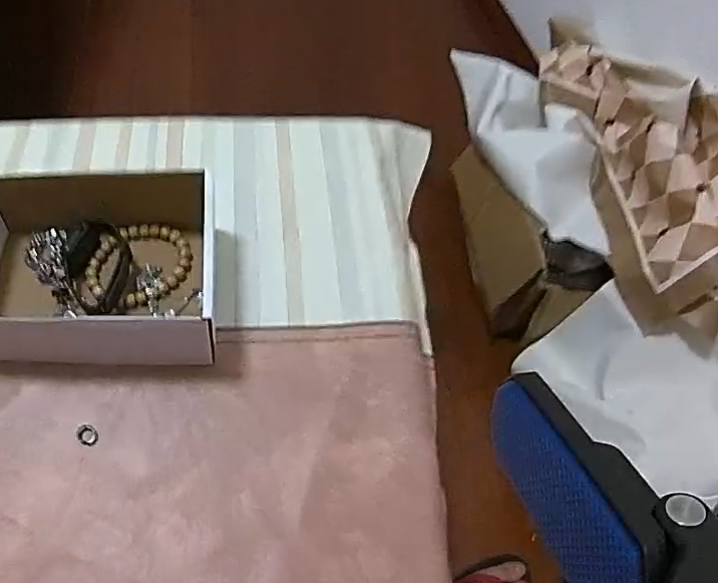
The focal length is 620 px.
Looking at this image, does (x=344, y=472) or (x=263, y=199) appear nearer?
(x=344, y=472)

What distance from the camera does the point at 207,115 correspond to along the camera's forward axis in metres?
1.164

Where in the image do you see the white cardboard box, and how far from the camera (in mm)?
(79,336), 368 mm

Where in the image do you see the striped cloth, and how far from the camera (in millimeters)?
(320, 221), 502 millimeters

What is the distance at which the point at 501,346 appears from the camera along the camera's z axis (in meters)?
0.984

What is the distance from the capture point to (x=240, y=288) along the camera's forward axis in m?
0.461

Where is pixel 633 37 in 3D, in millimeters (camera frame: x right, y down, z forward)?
(486, -401, 917)

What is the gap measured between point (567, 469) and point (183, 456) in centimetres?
33.9

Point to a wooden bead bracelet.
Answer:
[174, 256]

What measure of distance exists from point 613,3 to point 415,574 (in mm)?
974

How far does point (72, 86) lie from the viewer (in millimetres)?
1154

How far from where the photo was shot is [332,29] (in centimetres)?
135.1

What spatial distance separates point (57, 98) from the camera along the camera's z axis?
1.130 meters

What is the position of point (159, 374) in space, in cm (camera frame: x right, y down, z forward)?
(-13.7, 6.1, 41.6)

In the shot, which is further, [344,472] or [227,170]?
[227,170]

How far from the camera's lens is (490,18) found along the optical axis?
1419 millimetres

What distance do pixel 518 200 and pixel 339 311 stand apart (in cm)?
50.4

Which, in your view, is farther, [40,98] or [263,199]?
[40,98]

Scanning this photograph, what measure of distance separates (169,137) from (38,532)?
0.354 meters

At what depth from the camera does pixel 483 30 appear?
143.6 cm
